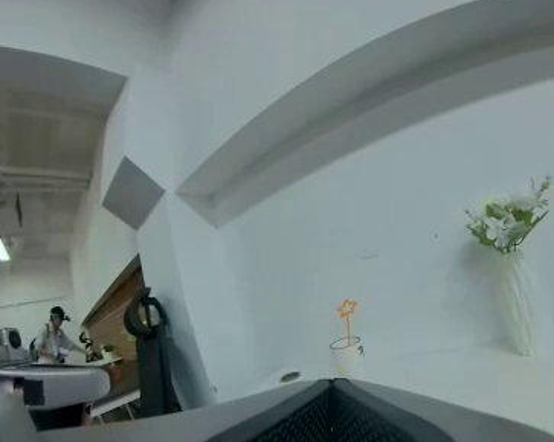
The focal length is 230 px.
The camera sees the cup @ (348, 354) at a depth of 44.3 cm.
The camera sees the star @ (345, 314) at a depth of 57.0 cm.
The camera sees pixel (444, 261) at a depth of 42.7 cm.
